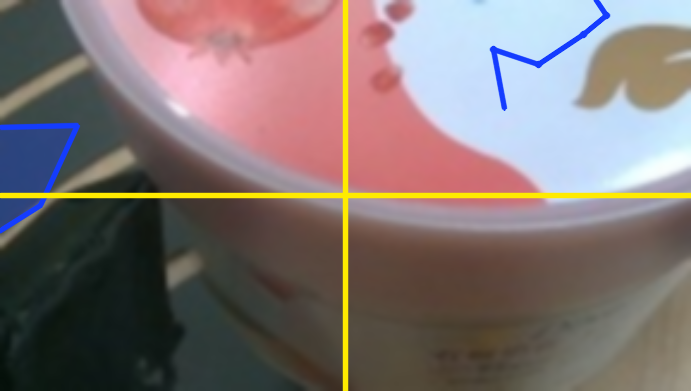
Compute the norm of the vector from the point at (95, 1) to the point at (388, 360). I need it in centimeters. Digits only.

4.8

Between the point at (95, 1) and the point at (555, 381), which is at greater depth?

point at (555, 381)

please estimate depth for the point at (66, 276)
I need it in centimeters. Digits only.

7.5

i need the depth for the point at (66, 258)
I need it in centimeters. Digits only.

7.7

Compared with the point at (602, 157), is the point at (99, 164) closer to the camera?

Nope

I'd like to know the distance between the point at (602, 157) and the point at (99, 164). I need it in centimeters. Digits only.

17.9

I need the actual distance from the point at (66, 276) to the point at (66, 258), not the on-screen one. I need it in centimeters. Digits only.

0.3

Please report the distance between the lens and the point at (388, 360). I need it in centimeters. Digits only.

8.8

